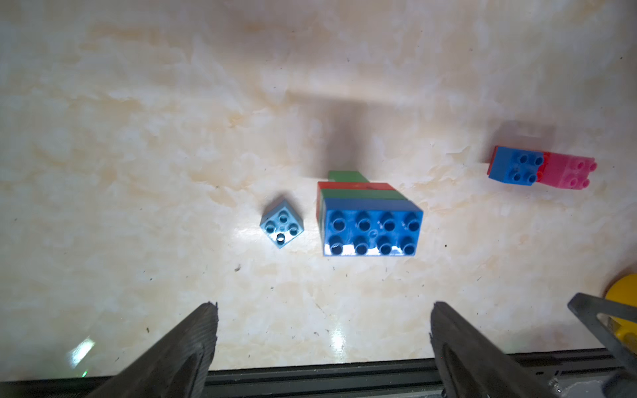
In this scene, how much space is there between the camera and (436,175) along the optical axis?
249 millimetres

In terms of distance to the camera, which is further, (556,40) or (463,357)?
(556,40)

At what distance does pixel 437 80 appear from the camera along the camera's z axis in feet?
0.72

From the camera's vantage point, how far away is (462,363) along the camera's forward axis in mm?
74

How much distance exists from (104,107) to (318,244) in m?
0.23

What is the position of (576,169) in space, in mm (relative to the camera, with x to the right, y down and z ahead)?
(253, -22, 219)

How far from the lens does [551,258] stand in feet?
1.02

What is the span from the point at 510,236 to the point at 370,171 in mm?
215

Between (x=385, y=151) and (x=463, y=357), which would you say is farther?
(x=385, y=151)

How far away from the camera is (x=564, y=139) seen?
0.26 metres

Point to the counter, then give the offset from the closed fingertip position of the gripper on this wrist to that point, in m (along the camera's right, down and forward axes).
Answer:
(137, 138), offset (-0.161, -0.096, 0.101)

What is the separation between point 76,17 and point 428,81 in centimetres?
29.5

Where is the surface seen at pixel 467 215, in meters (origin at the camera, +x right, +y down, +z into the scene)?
(0.179, 0.026, 0.270)

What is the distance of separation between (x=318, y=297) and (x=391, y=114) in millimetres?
213

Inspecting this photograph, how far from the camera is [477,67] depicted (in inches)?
8.67

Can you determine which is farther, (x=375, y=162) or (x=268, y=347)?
(x=268, y=347)

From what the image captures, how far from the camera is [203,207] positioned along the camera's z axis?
0.22 m

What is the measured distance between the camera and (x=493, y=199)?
0.27 metres
